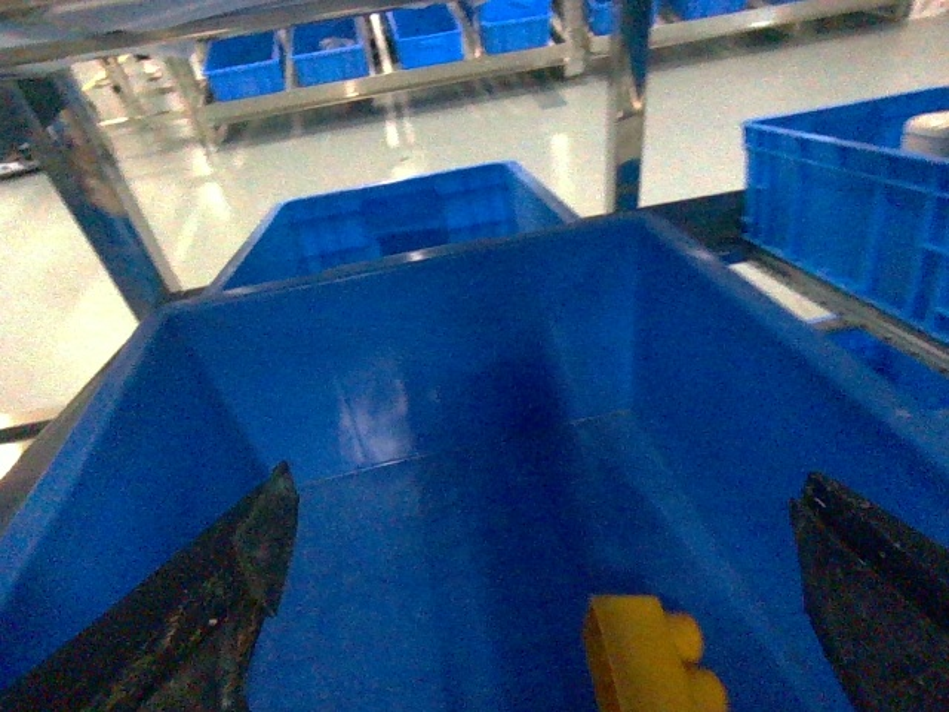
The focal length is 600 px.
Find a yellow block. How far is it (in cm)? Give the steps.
Position in the image: (648, 660)
Endpoints: (587, 653), (702, 653)
Apparent size = 702 - 587 = 115 px
Actual size ~ 5.5 cm
Distance from the camera = focal length * actual size / apparent size = 600 * 5.5 / 115 = 28.7 cm
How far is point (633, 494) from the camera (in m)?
0.428
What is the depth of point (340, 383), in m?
0.450
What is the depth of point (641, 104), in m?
0.754
